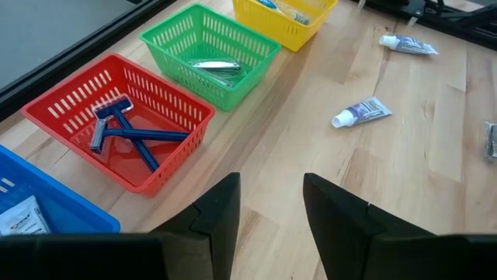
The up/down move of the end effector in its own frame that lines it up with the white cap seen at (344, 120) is 2.9 centimeters down.
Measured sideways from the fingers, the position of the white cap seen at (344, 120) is 11.1 centimeters right.
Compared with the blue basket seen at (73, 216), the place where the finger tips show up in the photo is higher.
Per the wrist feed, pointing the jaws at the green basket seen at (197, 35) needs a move up.
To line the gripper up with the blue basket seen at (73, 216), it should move 18.1 centimeters left and 9.4 centimeters down.
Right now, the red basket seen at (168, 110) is 22.6 centimeters from the gripper tips.
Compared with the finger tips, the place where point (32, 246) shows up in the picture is lower.
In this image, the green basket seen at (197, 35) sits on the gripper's left.
